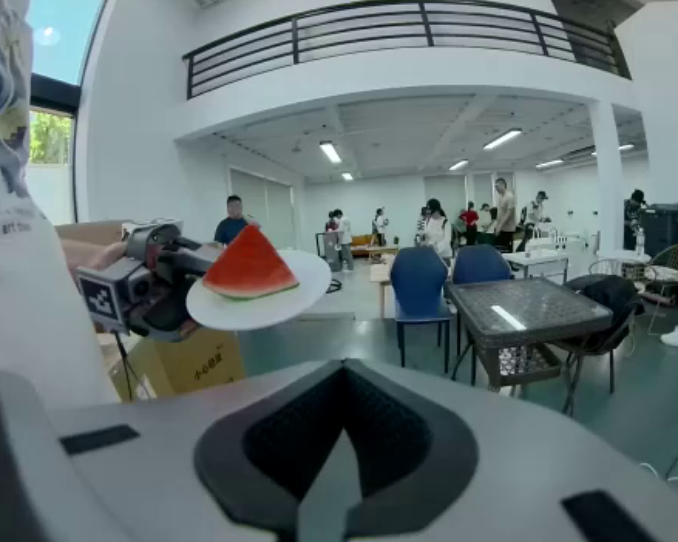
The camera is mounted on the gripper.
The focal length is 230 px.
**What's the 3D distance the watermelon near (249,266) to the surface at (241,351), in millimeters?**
2233 millimeters

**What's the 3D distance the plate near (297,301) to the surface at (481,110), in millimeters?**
3582 millimeters

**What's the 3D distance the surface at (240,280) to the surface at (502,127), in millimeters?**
4954 millimeters

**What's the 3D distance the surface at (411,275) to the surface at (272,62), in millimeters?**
2761 millimeters

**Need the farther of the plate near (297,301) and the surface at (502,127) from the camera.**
The surface at (502,127)

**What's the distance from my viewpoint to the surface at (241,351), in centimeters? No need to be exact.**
213 centimeters

